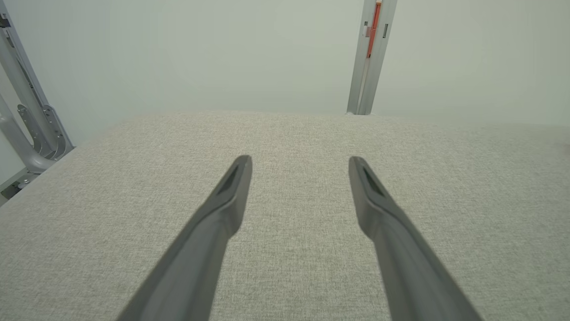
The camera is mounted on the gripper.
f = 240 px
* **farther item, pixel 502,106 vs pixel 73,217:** pixel 502,106
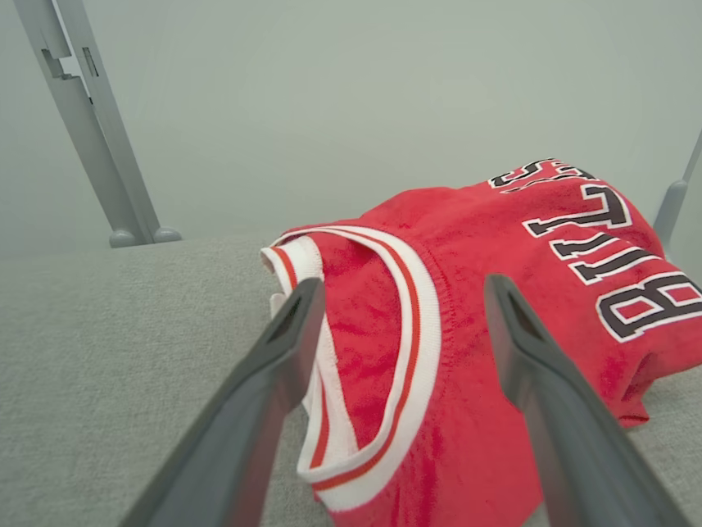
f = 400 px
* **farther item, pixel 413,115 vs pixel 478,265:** pixel 413,115
